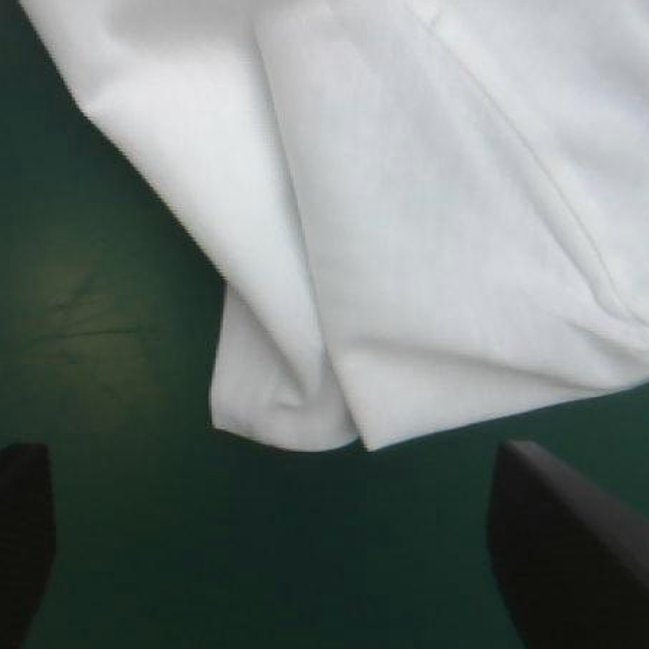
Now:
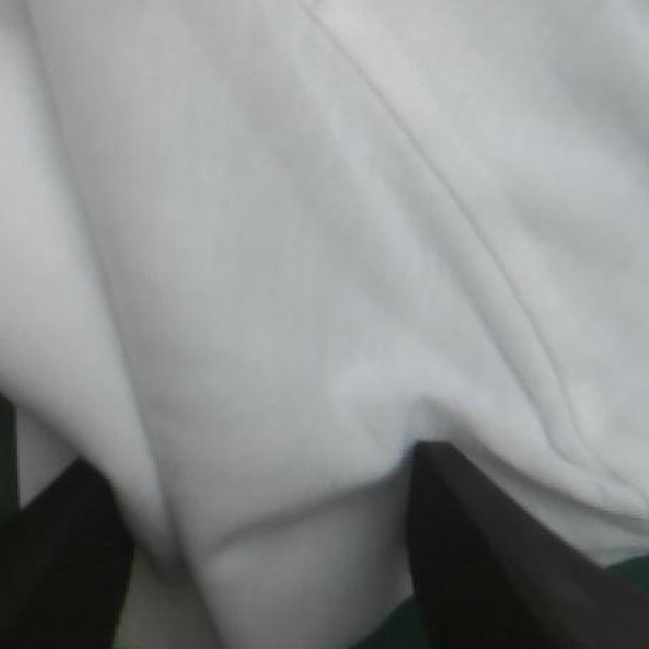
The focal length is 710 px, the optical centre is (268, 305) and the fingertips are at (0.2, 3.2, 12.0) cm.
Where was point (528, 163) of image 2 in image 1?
[571, 115]
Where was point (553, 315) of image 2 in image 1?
[592, 214]
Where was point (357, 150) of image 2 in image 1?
[458, 111]
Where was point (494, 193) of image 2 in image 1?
[548, 135]
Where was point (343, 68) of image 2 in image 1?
[448, 58]
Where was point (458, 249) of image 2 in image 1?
[523, 172]
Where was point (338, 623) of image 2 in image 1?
[428, 411]
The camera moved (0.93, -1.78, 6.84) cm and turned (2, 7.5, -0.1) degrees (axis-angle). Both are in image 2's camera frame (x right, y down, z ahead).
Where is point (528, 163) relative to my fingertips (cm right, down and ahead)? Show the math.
Same point in image 1: (571, 115)
Lens distortion: small
Corrected for the turn = (571, 115) rotated by (-2, -7.5, 0.1) degrees = (465, 150)
Disparity in x = 465 - 528 = -63 px
Pixels from centre = 465 - 268 = 197 px
Depth = (focal length · move right - pixels from centre · move ahead) / disparity = (710 · 0.93 - 197 · 6.84) / (-63) = (660.3 - 1347.48) / (-63) = -687.18 / (-63) = 10.9 cm
Right of the camera = (x - centre x) · depth / focal length = (528 - 268) · 10.9 / 710 = 4.0 cm
Down from the camera = (y - centre y) · depth / focal length = (163 - 305) · 10.9 / 710 = -2.2 cm
From the fingertips = (right, down, depth) - fingertips = (4.0, -2.2, 10.9) - (0.2, 3.2, 12.0) = (3.8, -5.4, -1.1) cm
Between the fingers? no
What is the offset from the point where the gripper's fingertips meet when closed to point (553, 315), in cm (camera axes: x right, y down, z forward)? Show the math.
Same point in image 1: (592, 214)
Lens distortion: small
Corrected for the turn = (592, 214) rotated by (-2, -7.5, 0.1) degrees = (485, 243)
Disparity in y = 243 - 315 = -72 px
Pixels from centre = 243 - 305 = -62 px
Depth = (focal length · move down - pixels from centre · move ahead) / disparity = (710 · (-1.78) - (-62) · 6.84) / (-72) = (-1263.8 - (-424.08)) / (-72) = -839.72 / (-72) = 11.7 cm
Right of the camera = (x - centre x) · depth / focal length = (553 - 268) · 11.7 / 710 = 4.7 cm
Down from the camera = (y - centre y) · depth / focal length = (315 - 305) · 11.7 / 710 = 0.2 cm
From the fingertips = (right, down, depth) - fingertips = (4.7, 0.2, 11.7) - (0.2, 3.2, 12.0) = (4.5, -3.0, -0.3) cm
Between the fingers? no
